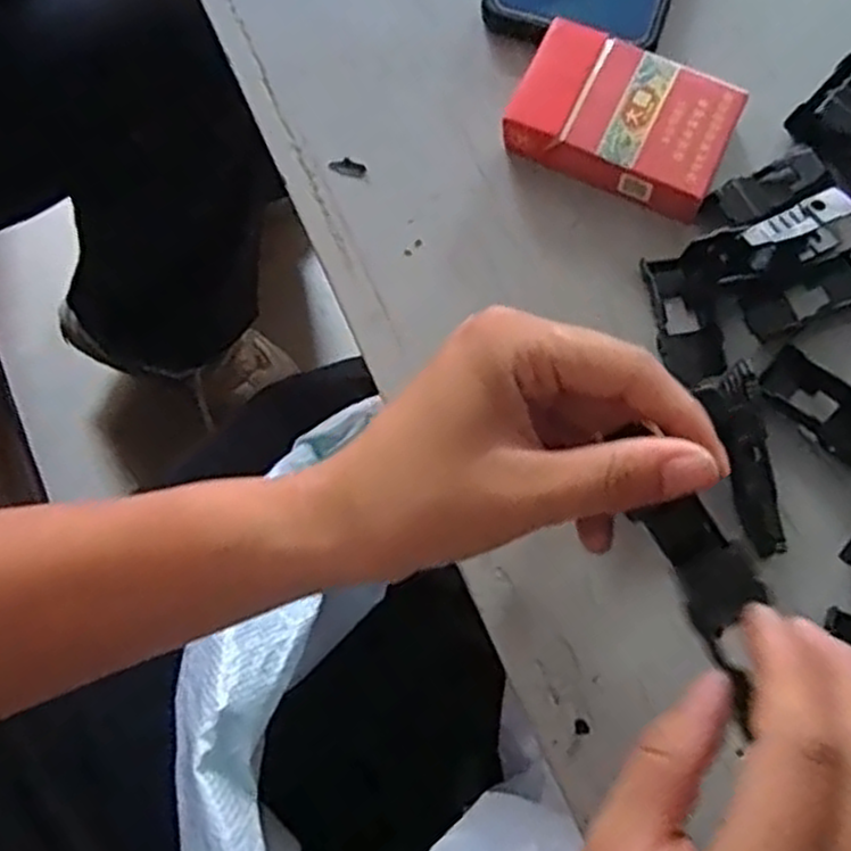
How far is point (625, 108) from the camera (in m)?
0.346
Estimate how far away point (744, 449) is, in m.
0.311
